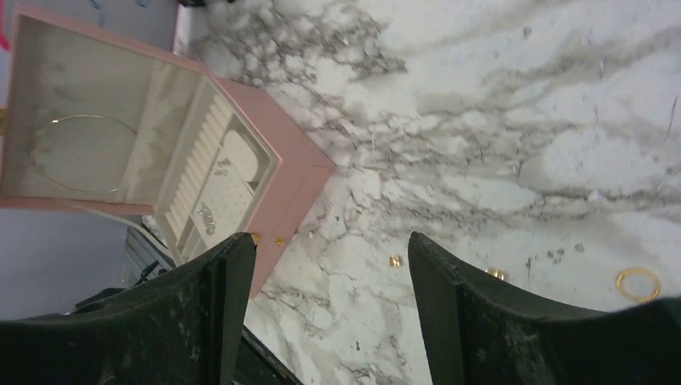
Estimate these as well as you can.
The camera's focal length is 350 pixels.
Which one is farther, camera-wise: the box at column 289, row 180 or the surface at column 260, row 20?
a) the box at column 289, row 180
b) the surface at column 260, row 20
b

